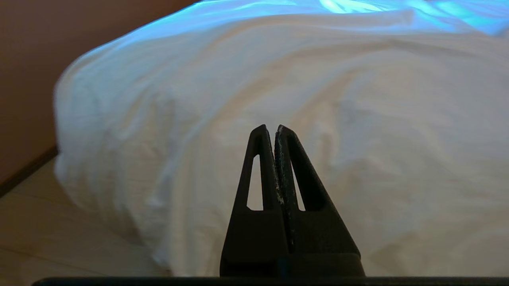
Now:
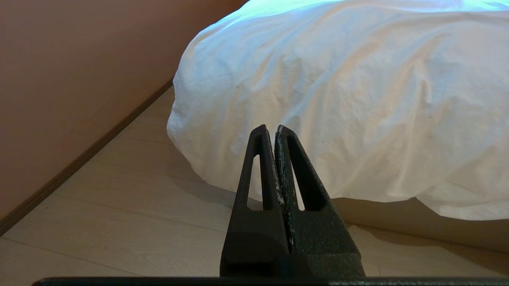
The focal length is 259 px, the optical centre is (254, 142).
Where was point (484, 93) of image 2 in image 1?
[400, 156]
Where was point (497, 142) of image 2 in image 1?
[414, 227]
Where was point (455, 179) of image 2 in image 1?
[373, 261]
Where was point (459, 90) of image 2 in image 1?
[369, 150]
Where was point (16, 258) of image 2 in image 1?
out of view
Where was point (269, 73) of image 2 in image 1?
[141, 116]
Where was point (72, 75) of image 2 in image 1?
out of view
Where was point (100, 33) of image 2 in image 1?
[19, 46]
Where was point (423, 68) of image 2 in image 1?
[327, 116]
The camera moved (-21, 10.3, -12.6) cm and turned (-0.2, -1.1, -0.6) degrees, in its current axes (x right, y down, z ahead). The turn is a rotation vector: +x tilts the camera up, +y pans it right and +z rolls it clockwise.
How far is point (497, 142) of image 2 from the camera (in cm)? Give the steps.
Match in image 1: (414, 227)
Lens distortion: small
Without the rotation = (414, 227) rotated by (0.2, 1.1, 0.6) degrees = (420, 229)
Parallax in y = 229 - 142 = 87 px
Pixels from centre = 229 - 142 = 87 px
Depth = (focal length * move down - pixels from centre * move ahead) / parallax = (259 * 10.3 - 87 * (-12.6)) / 87 = (2667.7 - (-1096.2)) / 87 = 3763.9 / 87 = 43.3 cm
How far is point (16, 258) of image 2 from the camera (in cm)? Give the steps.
Match in image 1: out of view, so can't triangulate
Depth by eye ≈ 81.9 cm
